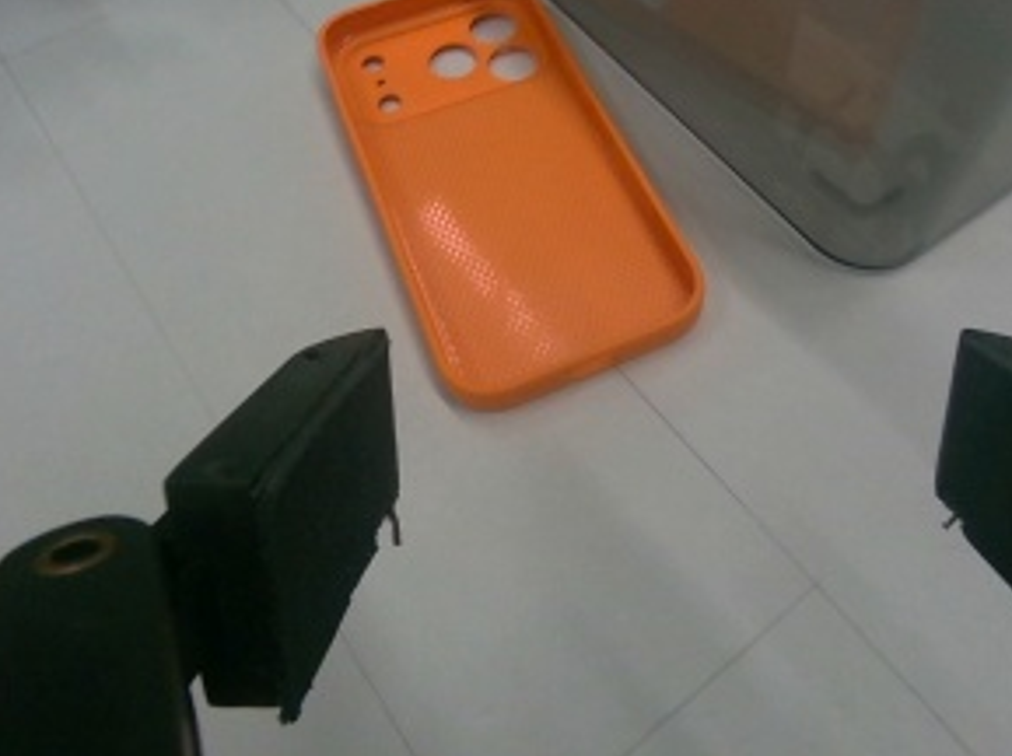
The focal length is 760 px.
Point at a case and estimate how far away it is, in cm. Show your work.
Position in the image: (513, 183)
Edge pixels: (383, 226), (622, 134)
Size in pixels = sqrt((622 - 383)^2 + (226 - 134)^2) = 256 px
Real size: about 7.6 cm
Depth = focal length * real size / size in pixels = 760 * 7.6 / 256 = 22.6 cm
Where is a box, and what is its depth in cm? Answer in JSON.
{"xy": [877, 64], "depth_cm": 16.4}
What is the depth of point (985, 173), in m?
0.192
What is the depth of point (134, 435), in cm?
19.9
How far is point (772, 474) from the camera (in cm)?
18.9
